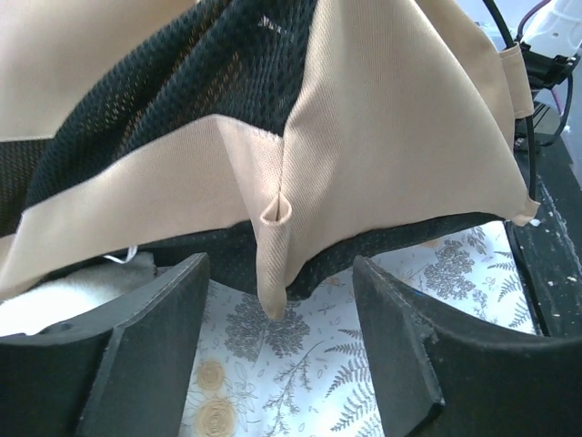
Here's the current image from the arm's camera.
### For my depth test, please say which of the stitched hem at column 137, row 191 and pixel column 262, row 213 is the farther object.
stitched hem at column 137, row 191

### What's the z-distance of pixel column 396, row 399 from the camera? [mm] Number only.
96

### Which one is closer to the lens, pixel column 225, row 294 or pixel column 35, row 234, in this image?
pixel column 35, row 234

